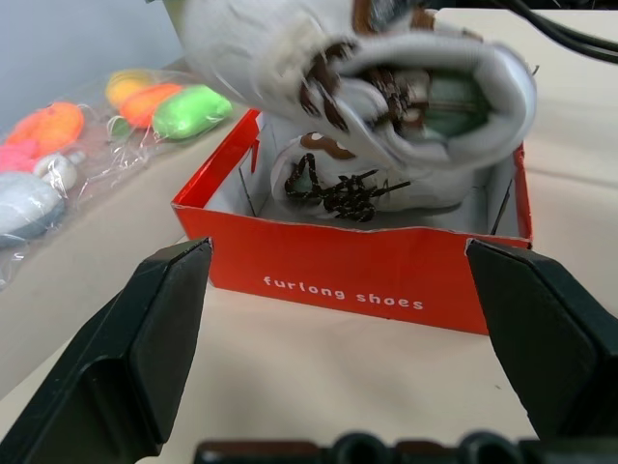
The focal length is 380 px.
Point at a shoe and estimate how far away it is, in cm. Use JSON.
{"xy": [319, 179], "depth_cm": 27.7}
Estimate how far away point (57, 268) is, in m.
0.326
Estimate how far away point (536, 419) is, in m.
0.072
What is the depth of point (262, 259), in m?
0.224
